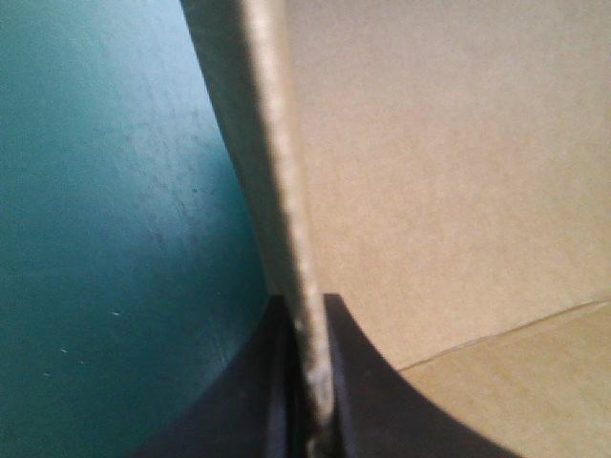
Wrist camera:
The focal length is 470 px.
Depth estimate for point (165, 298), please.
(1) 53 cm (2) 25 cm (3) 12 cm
(2) 25 cm
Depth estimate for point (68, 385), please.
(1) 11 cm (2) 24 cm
(2) 24 cm
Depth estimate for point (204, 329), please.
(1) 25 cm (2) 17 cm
(1) 25 cm
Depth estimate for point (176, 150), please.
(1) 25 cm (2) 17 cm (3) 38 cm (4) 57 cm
(1) 25 cm
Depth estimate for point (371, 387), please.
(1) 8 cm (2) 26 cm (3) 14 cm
(1) 8 cm
